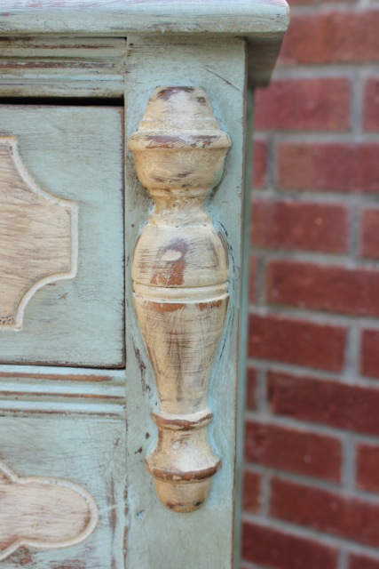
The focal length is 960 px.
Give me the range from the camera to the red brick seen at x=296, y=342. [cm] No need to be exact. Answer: approximately 139 cm
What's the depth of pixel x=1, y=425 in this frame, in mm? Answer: approximately 865 mm
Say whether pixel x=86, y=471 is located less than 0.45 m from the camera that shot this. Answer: nope
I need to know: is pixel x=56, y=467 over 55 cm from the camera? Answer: yep
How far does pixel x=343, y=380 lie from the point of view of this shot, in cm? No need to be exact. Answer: approximately 137 cm
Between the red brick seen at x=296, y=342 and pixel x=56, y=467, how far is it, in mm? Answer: approximately 601 mm
